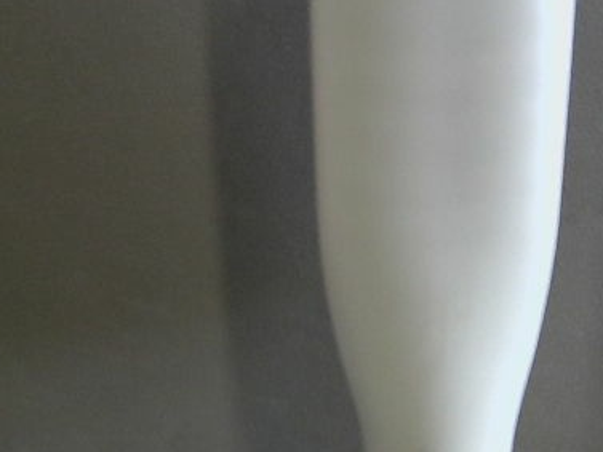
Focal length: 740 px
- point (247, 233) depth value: 8 in
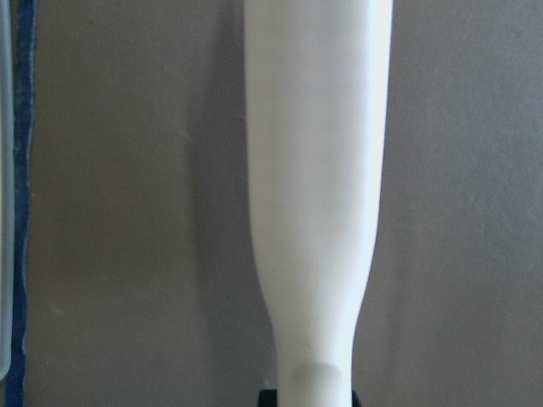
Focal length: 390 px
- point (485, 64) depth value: 8 in
